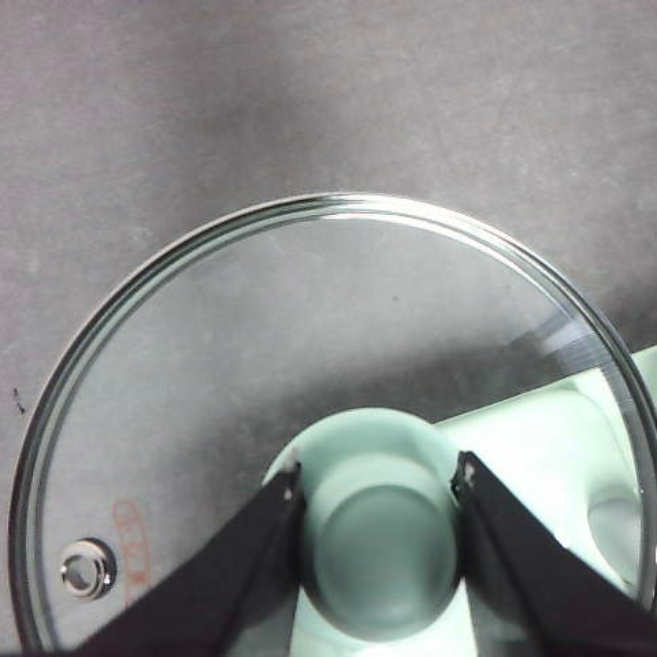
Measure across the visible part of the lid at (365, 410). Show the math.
True size ≈ 14.5 cm
Opposite edges: (27, 430), (646, 395)
Size in the image = √((646 − 27)² + (430 − 395)²) = 620 px
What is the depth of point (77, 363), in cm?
13.7
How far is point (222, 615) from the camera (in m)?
0.075
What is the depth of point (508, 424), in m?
0.306
